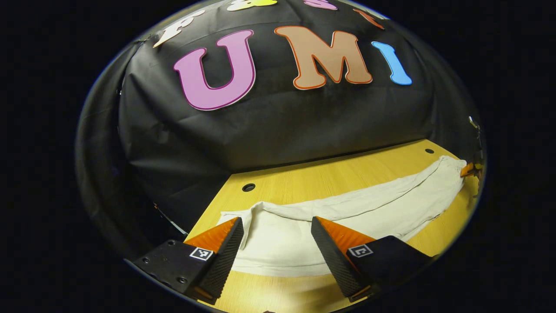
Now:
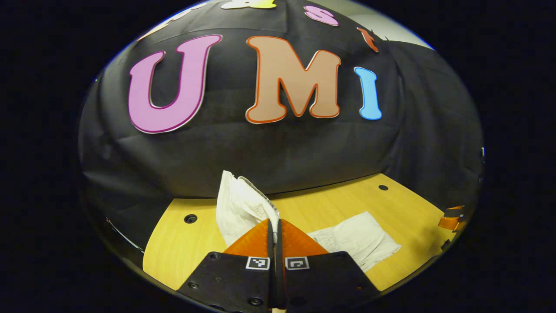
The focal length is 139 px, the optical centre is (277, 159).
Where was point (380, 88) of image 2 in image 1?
[401, 58]
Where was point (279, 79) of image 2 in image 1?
[313, 55]
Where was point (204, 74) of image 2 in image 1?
[250, 58]
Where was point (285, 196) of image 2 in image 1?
[338, 160]
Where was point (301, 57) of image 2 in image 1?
[323, 37]
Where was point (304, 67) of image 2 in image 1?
[328, 45]
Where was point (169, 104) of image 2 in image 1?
[226, 84]
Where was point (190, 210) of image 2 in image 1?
[248, 180]
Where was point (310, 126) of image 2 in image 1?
[350, 91]
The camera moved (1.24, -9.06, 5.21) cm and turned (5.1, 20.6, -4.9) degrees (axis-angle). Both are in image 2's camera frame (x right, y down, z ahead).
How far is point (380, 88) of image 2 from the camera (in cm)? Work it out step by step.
In image 1: (401, 58)
Lens distortion: too large to triangulate
Estimated depth ≈ 36.5 cm
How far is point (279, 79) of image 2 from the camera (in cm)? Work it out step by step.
In image 1: (313, 55)
Lens distortion: too large to triangulate
Estimated depth ≈ 29.0 cm
